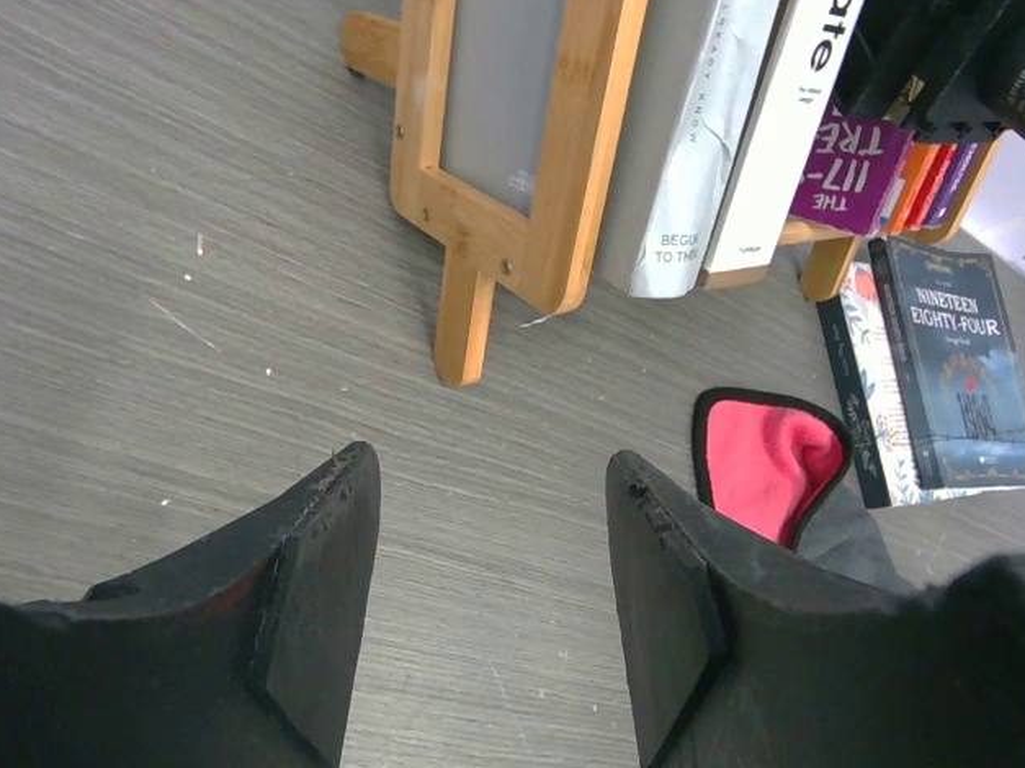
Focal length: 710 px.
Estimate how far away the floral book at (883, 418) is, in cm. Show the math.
Real span ≈ 17.0 cm
Edges: (826, 302), (925, 502)
Apparent span = √((925 - 826)² + (502 - 302)²) = 223 px
Depth = focal length · real span / apparent span = 710 · 17.0 / 223 = 54.1 cm
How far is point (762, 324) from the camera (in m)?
0.527
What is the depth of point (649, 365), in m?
0.457
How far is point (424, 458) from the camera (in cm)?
35.8
